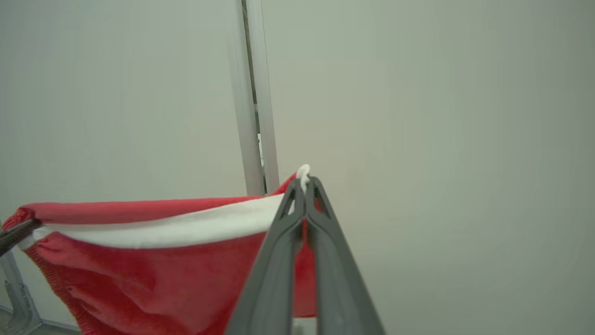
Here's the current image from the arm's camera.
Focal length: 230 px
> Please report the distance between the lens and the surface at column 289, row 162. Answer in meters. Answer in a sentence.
The camera is separated from the surface at column 289, row 162 by 0.477 m.
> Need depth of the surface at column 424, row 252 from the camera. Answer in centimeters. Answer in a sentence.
The range from the camera to the surface at column 424, row 252 is 45.3 cm.
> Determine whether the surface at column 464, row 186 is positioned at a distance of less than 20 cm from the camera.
no
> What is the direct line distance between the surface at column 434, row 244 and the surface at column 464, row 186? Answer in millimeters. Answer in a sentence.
The direct distance between the surface at column 434, row 244 and the surface at column 464, row 186 works out to 125 mm.
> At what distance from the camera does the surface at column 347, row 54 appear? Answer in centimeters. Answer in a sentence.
Relative to the camera, the surface at column 347, row 54 sits at a depth of 42.5 cm.
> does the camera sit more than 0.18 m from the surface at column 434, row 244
yes
